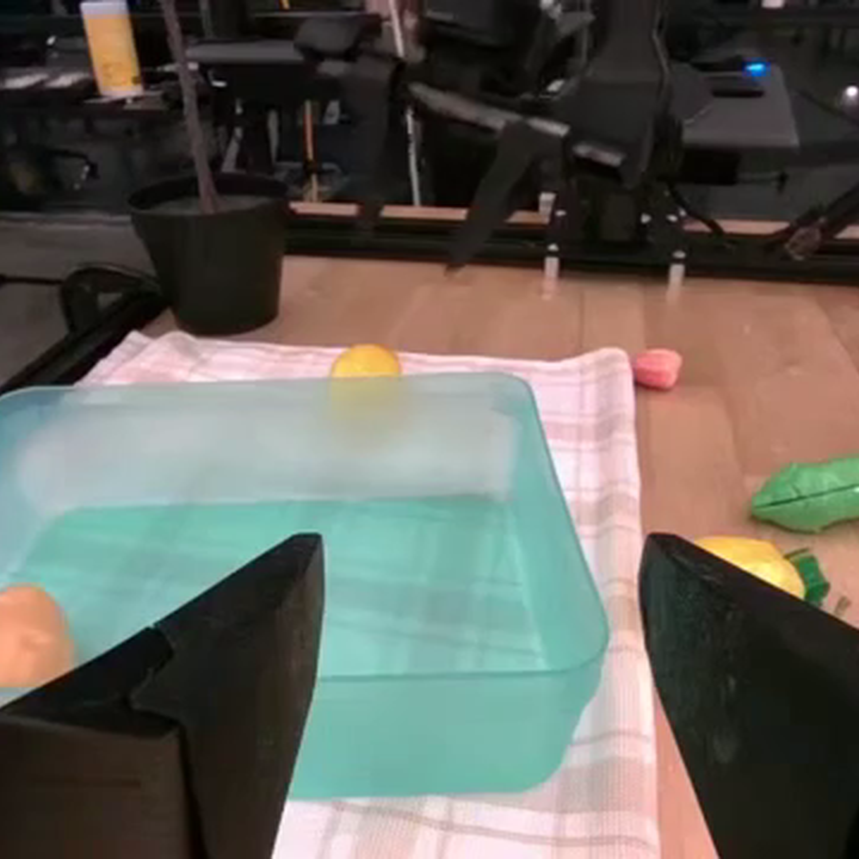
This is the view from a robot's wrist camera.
Gripper needs to face the tan potato at pixel (13, 643). What's the shift across and up/down in cm? Leave out the unit. Use signs: + is left and down.
=> +15.0, +10.3
What's the approach distance from the fingertips to the tan potato at pixel (13, 643) in cm? Leave out the unit.
=> 13.0
